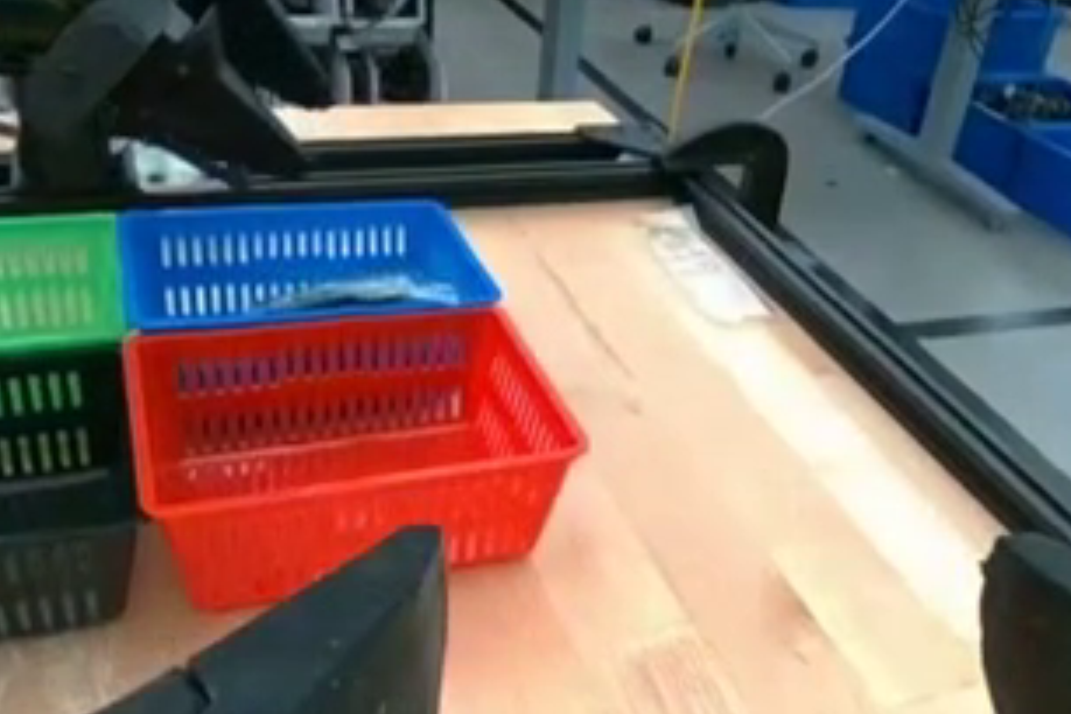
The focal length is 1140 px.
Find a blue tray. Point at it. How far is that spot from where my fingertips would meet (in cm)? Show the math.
Where the fingertips would meet: pixel (710, 574), depth ≈ 10.9 cm
Blue tray: pixel (215, 260), depth ≈ 51.6 cm
Ahead = object depth − fingertip depth = 51.6 − 10.9 = 40.7 cm
Right of the fingertips ≈ -18.6 cm
Down from the fingertips ≈ -7.3 cm
Distance = √(ahead² + right² + down²) = √(40.7² + (-18.6)² + (-7.3)²) = 45.3 cm
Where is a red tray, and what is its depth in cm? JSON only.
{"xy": [348, 428], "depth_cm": 47.9}
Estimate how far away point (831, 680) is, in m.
0.40
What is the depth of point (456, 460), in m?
0.47
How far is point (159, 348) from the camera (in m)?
0.42
